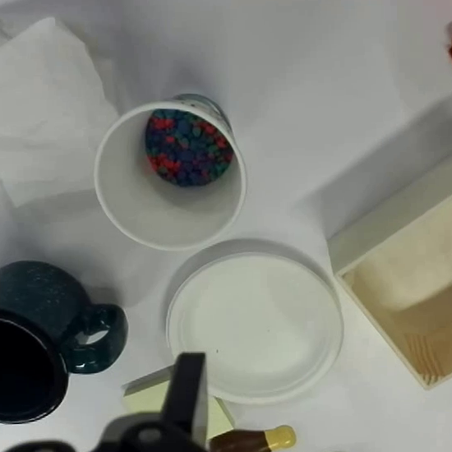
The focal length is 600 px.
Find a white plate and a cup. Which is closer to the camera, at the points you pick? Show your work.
White plate: pixel (254, 310), depth ≈ 51.1 cm
Cup: pixel (173, 217), depth ≈ 42.2 cm
Compare the depths: 42.2 < 51.1
Closer: cup
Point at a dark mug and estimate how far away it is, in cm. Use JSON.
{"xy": [6, 348], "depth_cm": 48.8}
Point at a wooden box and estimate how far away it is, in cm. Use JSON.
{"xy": [447, 273], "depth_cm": 49.2}
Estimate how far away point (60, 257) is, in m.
0.497
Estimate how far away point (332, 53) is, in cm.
41.3
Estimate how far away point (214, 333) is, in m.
0.520
